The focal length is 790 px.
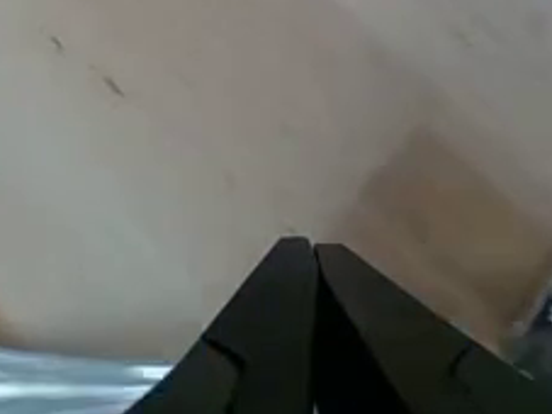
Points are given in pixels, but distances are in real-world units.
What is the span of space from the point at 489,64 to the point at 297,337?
58mm

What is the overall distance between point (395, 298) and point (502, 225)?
0.034 m

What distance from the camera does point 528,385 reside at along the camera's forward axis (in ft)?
0.226

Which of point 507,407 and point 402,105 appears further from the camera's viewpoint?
point 402,105

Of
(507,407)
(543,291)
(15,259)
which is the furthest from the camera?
(15,259)

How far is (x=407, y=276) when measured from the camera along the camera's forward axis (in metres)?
0.119

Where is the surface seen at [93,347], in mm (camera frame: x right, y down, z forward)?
(-30, 23, 132)

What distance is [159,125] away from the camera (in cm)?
12.7

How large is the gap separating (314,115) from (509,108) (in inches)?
1.11

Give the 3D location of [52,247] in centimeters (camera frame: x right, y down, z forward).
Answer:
(-3.8, 0.7, 13.3)

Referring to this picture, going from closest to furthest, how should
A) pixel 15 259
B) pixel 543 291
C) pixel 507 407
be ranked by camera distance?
pixel 507 407, pixel 543 291, pixel 15 259

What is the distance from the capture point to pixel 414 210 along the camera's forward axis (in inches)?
4.64

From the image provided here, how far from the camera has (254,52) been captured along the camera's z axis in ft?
0.401

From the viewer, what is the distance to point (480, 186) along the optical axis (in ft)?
0.378

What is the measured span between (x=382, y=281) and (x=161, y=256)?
47 millimetres

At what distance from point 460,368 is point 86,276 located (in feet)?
0.254

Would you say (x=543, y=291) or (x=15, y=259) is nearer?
(x=543, y=291)

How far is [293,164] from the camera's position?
0.122 meters

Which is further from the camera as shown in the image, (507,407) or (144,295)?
(144,295)

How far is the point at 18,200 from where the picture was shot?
13.4cm

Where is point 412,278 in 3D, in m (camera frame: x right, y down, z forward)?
(0.020, 0.010, 0.118)

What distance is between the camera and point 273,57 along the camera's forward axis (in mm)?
122
